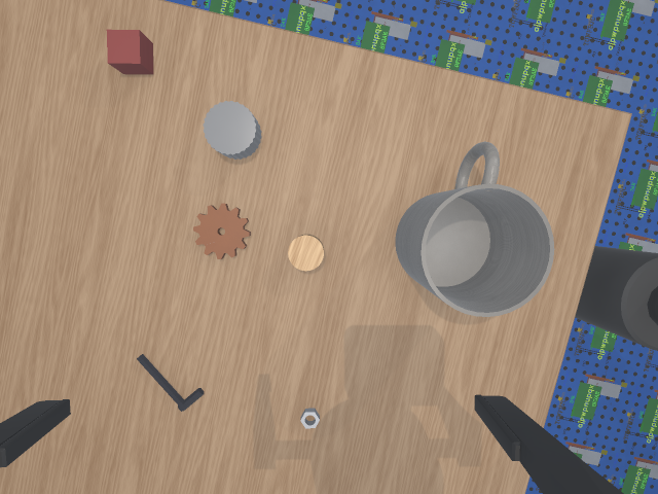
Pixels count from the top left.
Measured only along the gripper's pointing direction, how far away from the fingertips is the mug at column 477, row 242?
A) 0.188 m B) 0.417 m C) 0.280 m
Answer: C
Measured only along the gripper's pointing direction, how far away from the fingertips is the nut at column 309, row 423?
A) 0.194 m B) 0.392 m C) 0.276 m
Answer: C
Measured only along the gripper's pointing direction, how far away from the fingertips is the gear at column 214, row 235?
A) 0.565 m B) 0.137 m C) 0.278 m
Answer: C
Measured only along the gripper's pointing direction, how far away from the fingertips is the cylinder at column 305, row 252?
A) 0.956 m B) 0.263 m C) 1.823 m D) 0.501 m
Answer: B
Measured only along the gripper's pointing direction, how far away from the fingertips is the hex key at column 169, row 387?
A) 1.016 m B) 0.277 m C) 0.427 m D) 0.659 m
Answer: B
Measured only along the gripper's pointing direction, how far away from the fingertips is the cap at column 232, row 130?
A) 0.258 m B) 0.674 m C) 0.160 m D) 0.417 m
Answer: A
